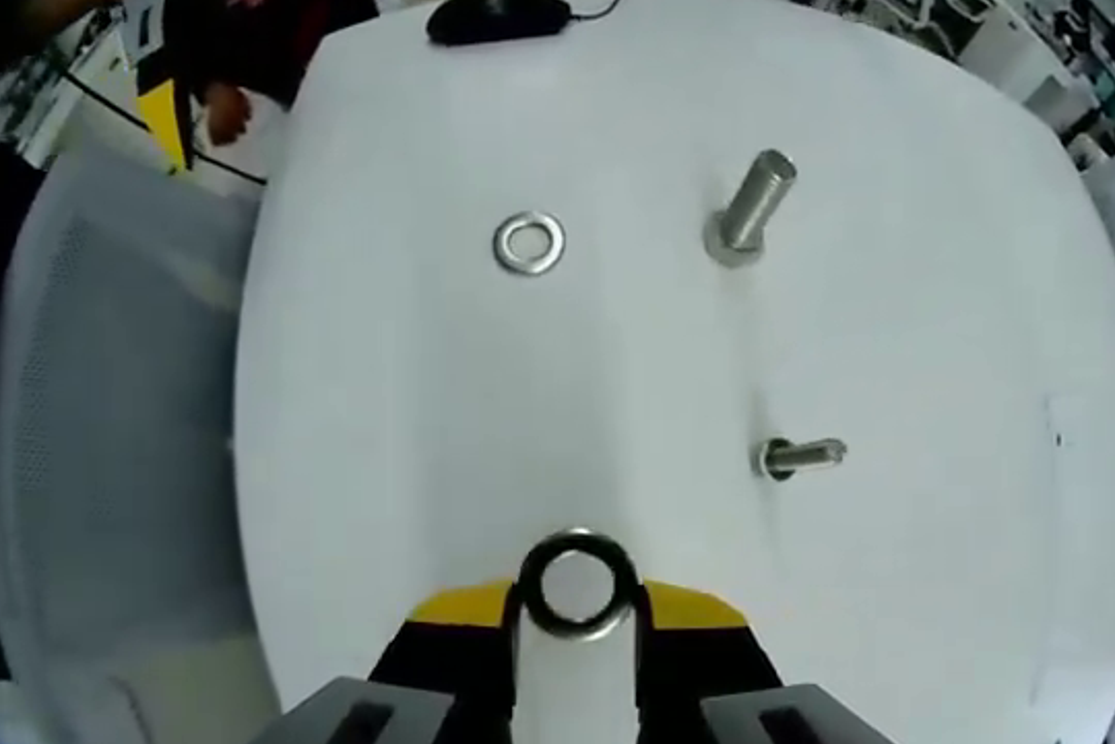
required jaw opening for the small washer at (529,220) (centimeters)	3.5
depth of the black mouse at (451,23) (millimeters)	231
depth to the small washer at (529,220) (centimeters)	21.1
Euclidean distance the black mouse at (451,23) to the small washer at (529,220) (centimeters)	19.8
